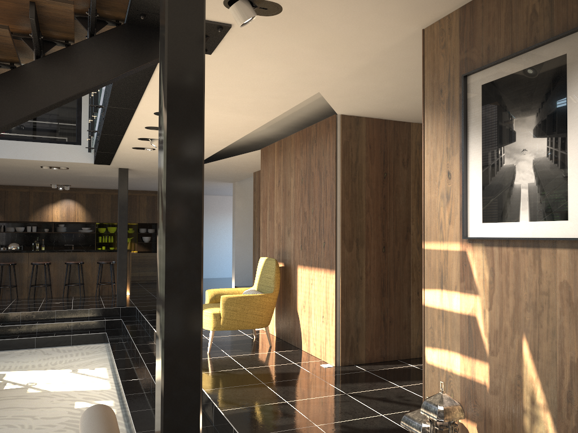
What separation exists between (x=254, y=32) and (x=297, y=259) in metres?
3.45

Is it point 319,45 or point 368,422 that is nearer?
point 319,45

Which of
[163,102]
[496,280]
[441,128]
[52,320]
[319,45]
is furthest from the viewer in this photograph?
[52,320]

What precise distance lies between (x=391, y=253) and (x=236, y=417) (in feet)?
8.57

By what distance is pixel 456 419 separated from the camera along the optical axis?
2475mm

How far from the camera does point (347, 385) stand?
4642 millimetres

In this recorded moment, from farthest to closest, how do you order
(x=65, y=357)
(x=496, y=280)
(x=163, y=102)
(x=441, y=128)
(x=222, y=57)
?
1. (x=65, y=357)
2. (x=222, y=57)
3. (x=441, y=128)
4. (x=496, y=280)
5. (x=163, y=102)

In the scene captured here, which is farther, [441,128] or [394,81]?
[394,81]

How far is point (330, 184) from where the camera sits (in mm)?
5442

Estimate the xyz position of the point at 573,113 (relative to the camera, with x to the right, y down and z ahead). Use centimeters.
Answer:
(123, -48, 216)

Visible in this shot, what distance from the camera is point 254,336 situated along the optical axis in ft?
22.2

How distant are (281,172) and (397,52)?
336cm

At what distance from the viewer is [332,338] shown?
5.35m

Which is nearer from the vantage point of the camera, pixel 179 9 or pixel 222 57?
pixel 179 9

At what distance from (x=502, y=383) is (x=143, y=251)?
13993mm

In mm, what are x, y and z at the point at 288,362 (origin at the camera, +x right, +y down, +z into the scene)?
(-9, 1523, 5480)

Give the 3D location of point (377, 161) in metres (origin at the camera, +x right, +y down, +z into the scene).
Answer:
(0.98, -0.69, 5.54)

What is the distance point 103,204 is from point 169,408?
1302cm

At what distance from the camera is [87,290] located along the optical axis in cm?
1133

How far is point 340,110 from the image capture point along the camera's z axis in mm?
5221

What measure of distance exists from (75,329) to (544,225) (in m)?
8.58

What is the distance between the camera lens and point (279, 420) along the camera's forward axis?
3741 mm

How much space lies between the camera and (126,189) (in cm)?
979
